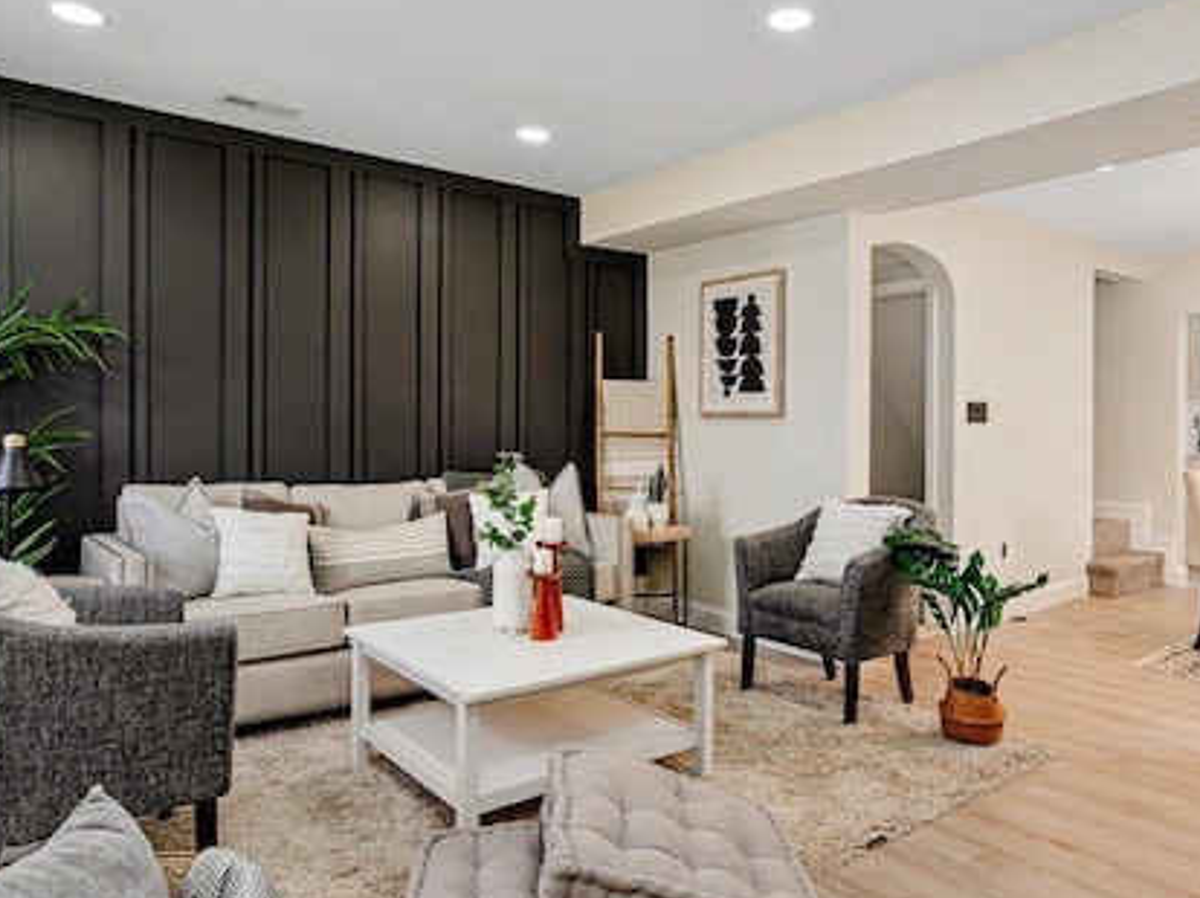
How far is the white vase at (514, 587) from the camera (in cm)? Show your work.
Opposite edges: (512, 550), (512, 634)
True span ≈ 29.0 cm
Apparent span = 634 - 550 = 84 px
Focal length ≈ 910 px
Distance = focal length × true span / apparent span = 910 × 29.0 / 84 = 314.2 cm
